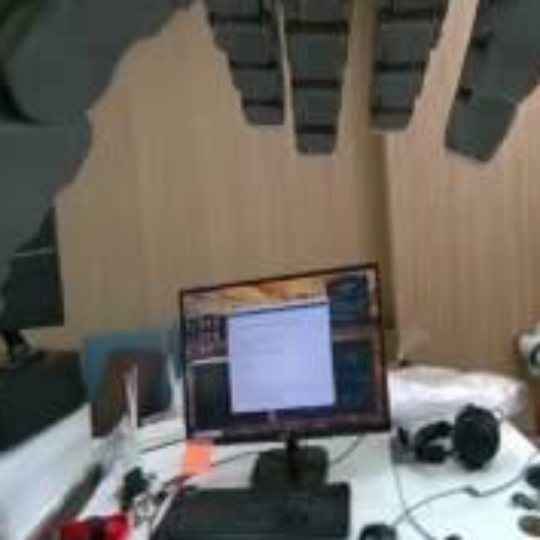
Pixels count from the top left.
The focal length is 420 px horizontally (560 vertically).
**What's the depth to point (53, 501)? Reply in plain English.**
The estimated depth of point (53, 501) from the camera is 1.14 m.

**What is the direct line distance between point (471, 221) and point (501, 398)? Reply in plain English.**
The estimated distance from point (501, 398) to point (471, 221) is 1.55 m.

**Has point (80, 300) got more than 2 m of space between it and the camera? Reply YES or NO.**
YES

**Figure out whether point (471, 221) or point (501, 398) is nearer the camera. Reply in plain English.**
Of point (501, 398) and point (471, 221), the shallower in depth is point (501, 398).

